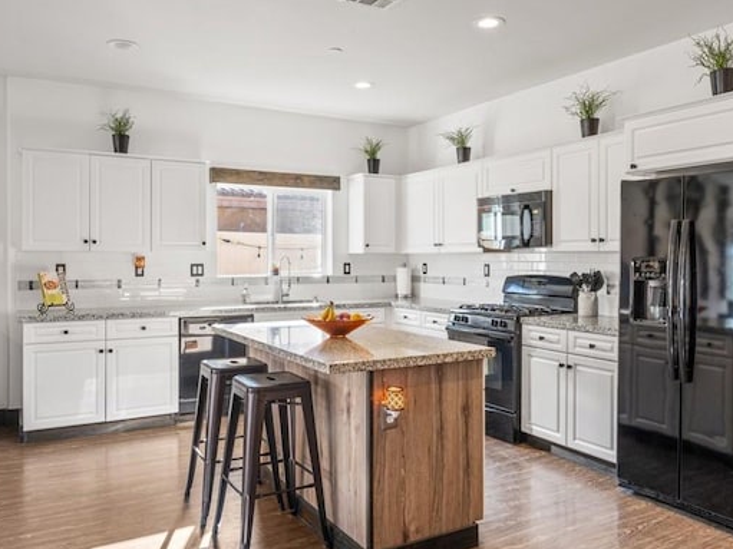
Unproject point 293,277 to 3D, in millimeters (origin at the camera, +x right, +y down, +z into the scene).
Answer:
(-719, 29, 6289)

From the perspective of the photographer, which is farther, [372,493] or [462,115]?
[462,115]

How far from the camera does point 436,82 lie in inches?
203

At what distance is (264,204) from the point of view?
6.20 meters

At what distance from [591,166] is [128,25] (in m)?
3.13

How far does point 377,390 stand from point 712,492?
184 centimetres

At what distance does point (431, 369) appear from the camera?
2795mm

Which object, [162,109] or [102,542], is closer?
[102,542]

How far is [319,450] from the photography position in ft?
10.2

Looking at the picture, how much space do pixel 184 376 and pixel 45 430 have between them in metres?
1.06

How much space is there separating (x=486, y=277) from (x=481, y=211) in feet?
2.30

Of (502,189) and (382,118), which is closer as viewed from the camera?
(502,189)

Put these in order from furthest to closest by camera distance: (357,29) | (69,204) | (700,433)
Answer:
(69,204) > (357,29) > (700,433)

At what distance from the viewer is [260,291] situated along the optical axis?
608cm

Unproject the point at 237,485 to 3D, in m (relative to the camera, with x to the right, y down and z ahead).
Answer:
(-0.77, 1.25, 3.78)

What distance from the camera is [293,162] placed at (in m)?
6.25

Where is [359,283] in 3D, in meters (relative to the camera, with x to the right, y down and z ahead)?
(-0.07, 0.09, 6.67)

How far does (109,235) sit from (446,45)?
118 inches

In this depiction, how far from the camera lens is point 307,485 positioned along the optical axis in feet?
9.98

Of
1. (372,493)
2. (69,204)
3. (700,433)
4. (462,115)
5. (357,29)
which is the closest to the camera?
(372,493)

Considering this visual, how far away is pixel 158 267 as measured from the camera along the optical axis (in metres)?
5.60

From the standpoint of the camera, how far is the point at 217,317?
526cm

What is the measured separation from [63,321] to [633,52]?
4.50 m
